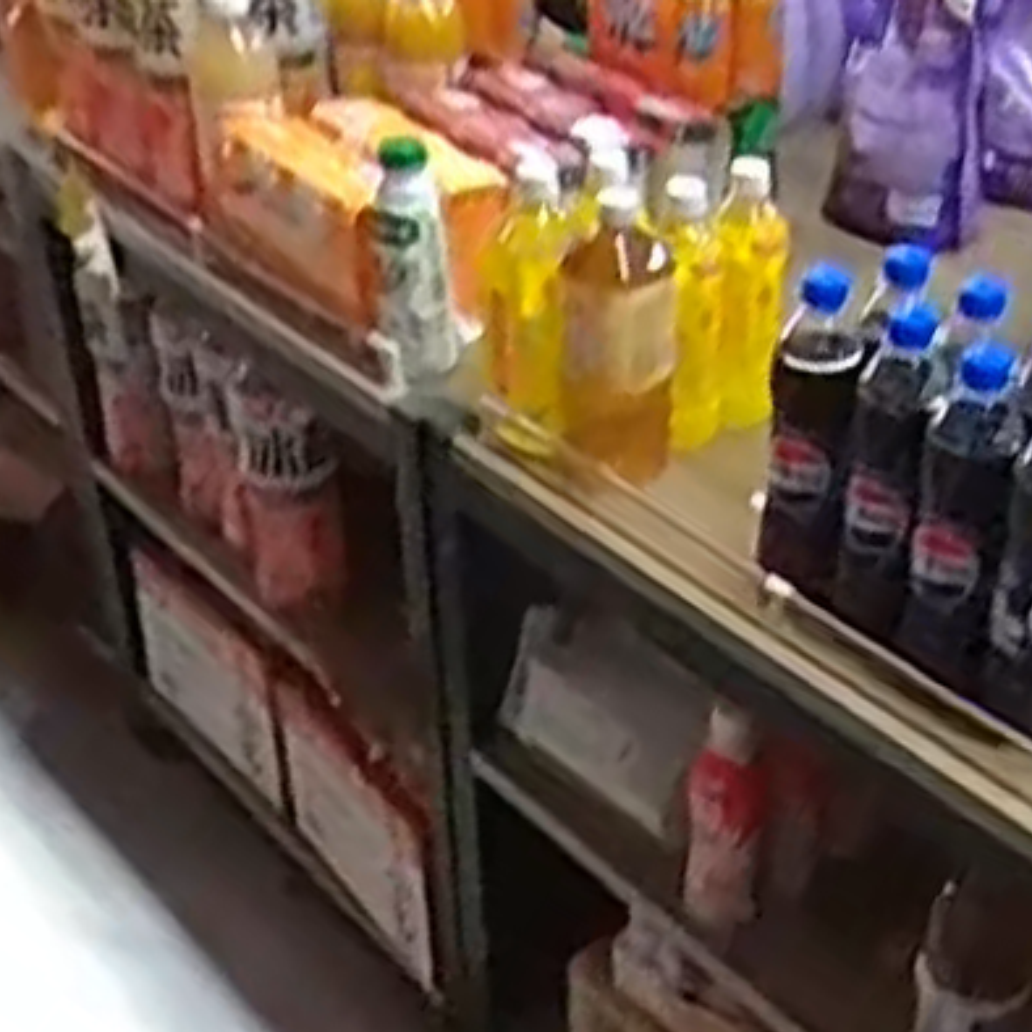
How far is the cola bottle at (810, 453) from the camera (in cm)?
111.4
